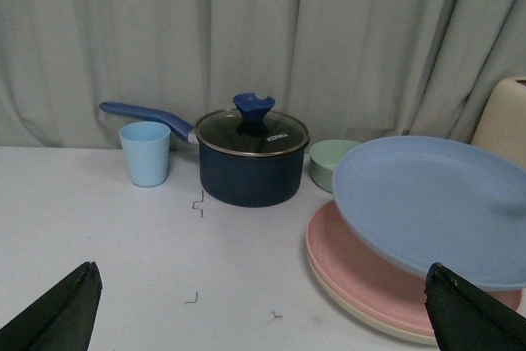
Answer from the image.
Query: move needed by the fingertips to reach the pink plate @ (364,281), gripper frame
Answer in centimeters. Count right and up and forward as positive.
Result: [15, -24, 24]
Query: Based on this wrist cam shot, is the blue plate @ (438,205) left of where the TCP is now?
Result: No.
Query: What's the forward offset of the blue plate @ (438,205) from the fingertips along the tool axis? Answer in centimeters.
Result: 29
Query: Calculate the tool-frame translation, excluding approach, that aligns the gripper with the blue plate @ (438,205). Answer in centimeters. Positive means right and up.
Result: [23, -17]
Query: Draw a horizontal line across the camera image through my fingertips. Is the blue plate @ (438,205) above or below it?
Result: Above.
